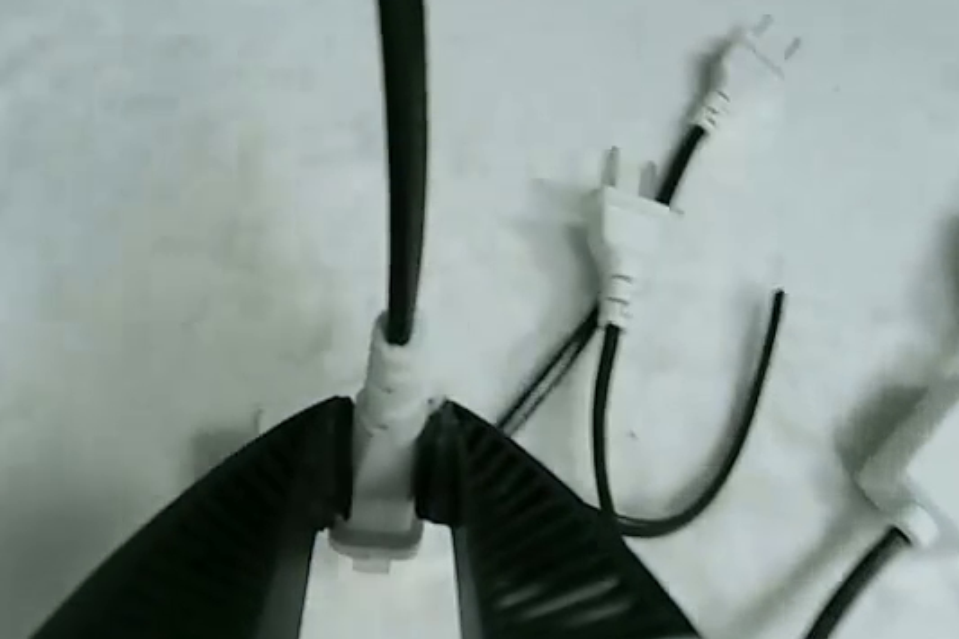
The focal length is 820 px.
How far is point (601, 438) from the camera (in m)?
0.209
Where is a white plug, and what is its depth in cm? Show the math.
Pixel: (752, 65)
Edges: (716, 60), (766, 95)
Apparent size = sqrt((766 - 716)^2 + (95 - 60)^2) = 61 px
True size ≈ 2.1 cm
Distance from the camera = focal length * true size / apparent size = 820 * 2.1 / 61 = 28.2 cm
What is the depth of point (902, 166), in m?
0.281
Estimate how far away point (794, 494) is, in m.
0.216
